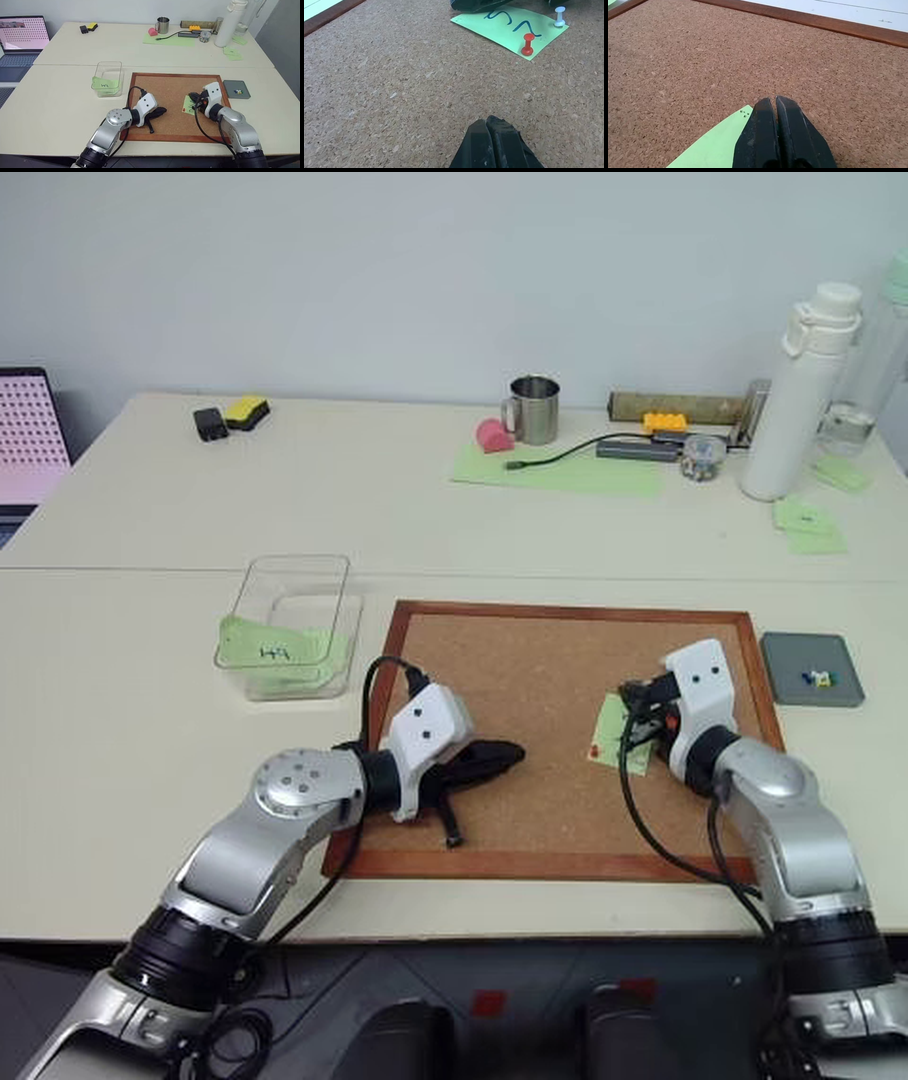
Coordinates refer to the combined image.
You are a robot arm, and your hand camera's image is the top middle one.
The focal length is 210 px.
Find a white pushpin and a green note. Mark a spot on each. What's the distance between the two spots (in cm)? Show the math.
White pushpin: pixel (560, 15), depth: about 15.2 cm
Green note: pixel (504, 23), depth: about 16.5 cm
Offset across the image: about 3.9 cm
Depth offset = 16.5 - 15.2 = 1.3 cm
Total distance = sqrt(offset across the image^2 + depth offset^2) = sqrt(3.9^2 + 1.3^2) = 4.1 cm
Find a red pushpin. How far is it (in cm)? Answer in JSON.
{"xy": [528, 43], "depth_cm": 13.3}
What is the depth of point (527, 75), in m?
0.129
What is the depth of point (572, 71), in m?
0.129
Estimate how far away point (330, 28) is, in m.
0.175
